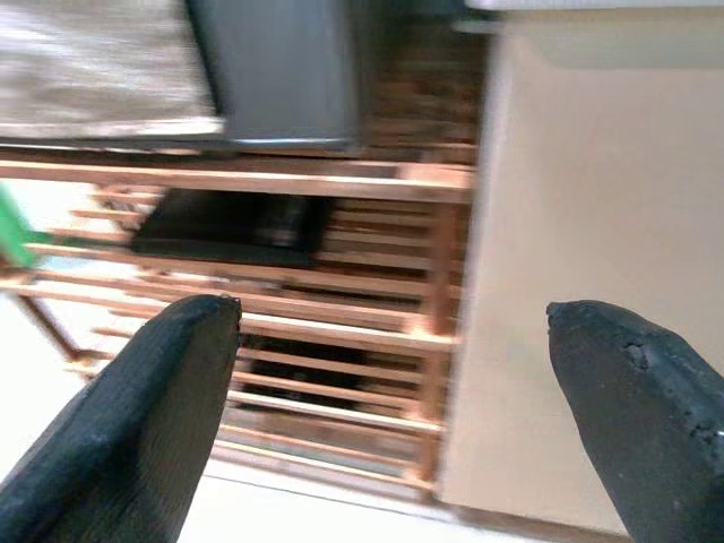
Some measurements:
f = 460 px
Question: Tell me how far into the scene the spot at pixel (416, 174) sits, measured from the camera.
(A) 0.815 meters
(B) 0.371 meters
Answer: (B)

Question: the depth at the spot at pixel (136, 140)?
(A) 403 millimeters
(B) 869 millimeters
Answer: (A)

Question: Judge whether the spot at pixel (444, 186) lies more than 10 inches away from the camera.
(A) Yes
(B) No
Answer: (A)

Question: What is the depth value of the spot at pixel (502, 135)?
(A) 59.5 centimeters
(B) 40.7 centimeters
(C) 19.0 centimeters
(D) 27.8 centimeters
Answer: (D)

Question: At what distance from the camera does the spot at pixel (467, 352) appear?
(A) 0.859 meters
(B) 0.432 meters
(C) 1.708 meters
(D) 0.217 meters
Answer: (B)

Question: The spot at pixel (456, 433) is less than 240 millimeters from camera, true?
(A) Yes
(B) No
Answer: (B)

